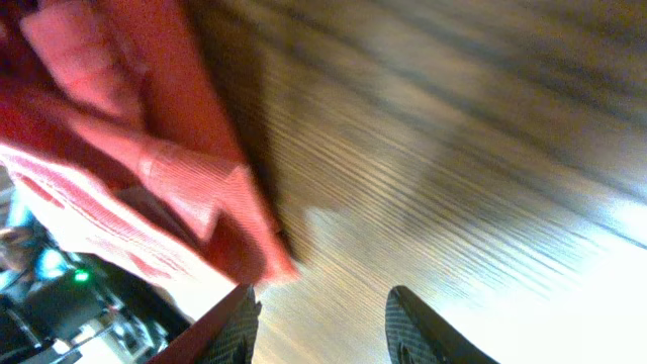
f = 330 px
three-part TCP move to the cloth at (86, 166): 3.5 inches left; 1.0 inches up; 1.7 inches forward
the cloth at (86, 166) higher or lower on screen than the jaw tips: higher
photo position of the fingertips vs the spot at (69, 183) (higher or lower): lower
